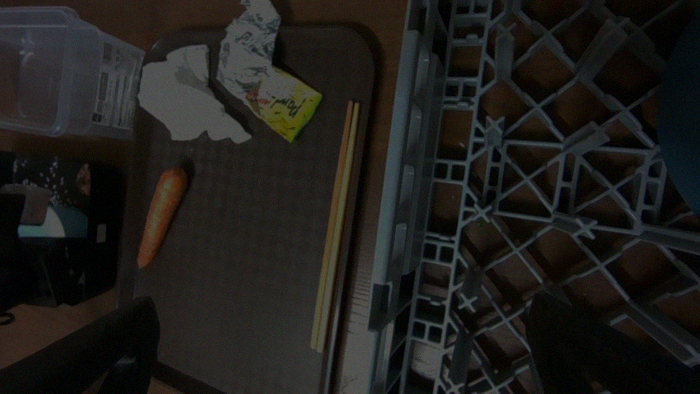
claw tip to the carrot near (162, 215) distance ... 371 millimetres.
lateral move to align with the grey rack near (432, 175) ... 69 millimetres right.
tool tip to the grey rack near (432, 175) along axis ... 200 millimetres.
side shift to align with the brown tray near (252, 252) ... 102 millimetres left.
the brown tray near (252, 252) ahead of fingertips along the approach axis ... 245 millimetres.
